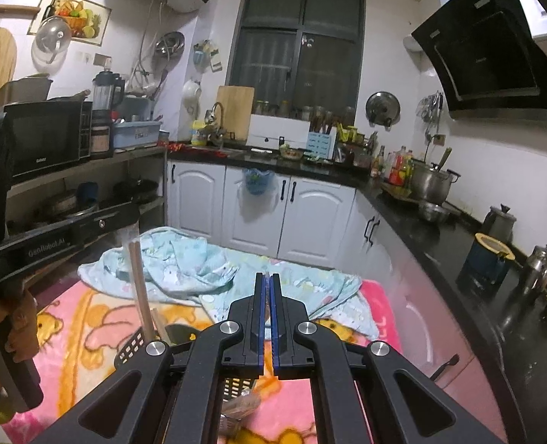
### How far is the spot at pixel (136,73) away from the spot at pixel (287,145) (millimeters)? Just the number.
1312

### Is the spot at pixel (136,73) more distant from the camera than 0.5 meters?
yes

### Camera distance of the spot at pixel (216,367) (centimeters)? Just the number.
6

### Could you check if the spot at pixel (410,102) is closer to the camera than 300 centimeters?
yes

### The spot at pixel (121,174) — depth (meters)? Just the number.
1.42

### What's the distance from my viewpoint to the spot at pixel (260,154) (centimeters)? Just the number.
172

